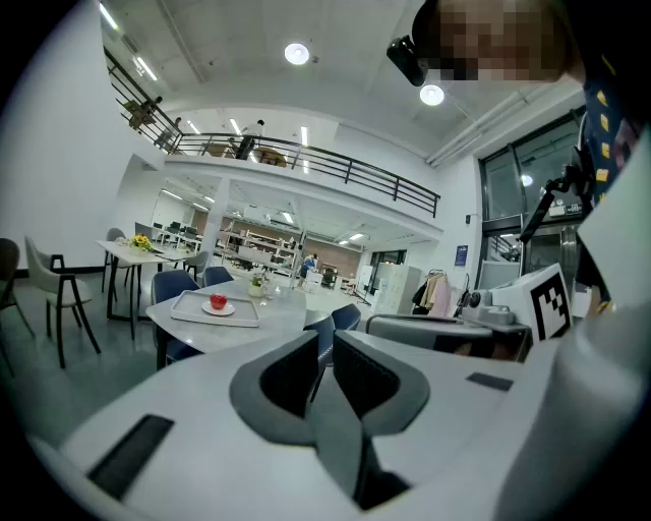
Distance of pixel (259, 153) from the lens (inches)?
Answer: Approximately 129.8 in.
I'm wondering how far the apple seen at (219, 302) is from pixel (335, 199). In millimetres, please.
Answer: Approximately 2992 mm.
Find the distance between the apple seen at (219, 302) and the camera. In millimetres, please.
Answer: 602 mm or so.
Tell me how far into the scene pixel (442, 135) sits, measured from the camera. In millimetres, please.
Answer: Approximately 3078 mm.
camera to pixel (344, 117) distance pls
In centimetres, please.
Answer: Roughly 320.6 cm.
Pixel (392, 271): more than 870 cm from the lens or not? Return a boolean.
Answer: false
